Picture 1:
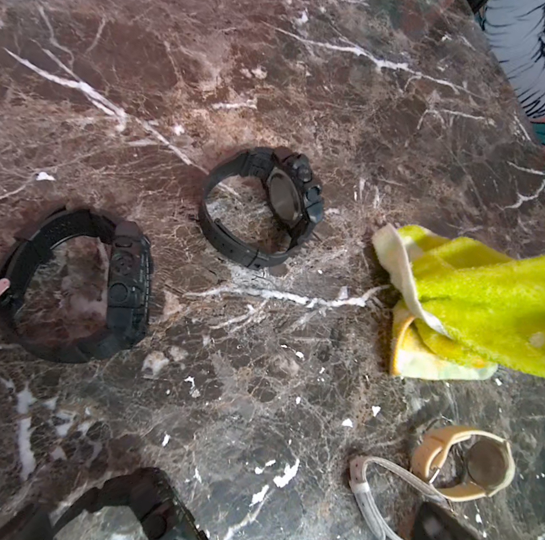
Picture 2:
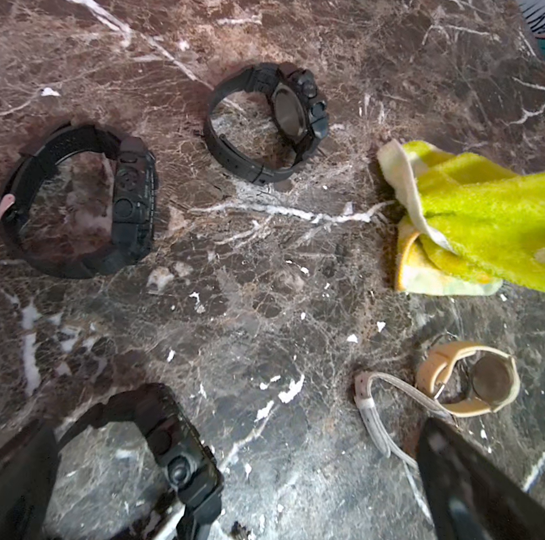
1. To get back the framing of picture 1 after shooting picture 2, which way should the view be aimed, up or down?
Up.
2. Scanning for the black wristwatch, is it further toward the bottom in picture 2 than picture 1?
No.
